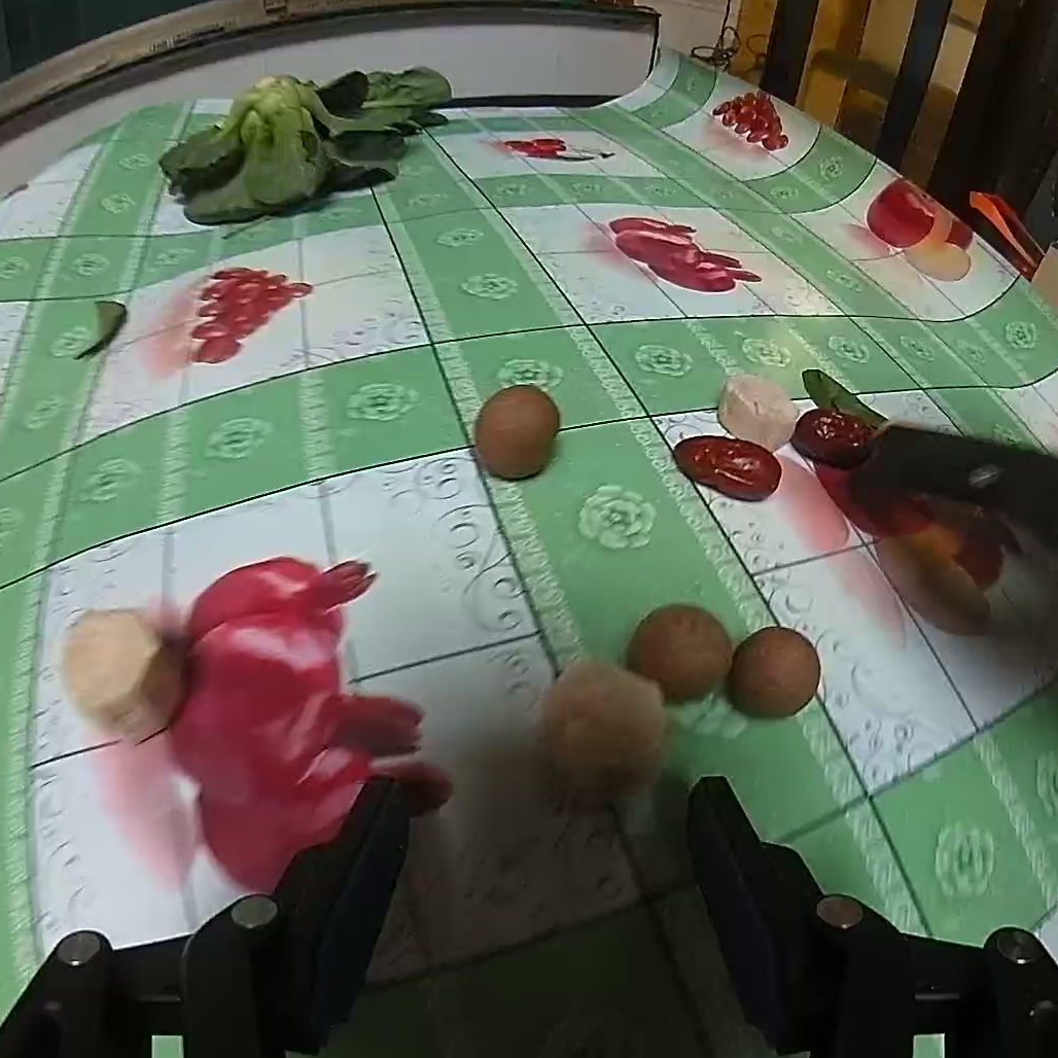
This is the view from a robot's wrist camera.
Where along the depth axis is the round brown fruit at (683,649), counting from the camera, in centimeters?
About 12.9 centimeters from the camera.
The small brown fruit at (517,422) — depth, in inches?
Somewhere near 6.3 inches.
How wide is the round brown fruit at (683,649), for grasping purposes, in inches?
Best guess: 0.8 inches.
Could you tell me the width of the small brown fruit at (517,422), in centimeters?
It's about 2.2 centimeters across.
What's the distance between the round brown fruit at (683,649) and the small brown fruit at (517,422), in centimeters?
Estimated: 7.4 centimeters.
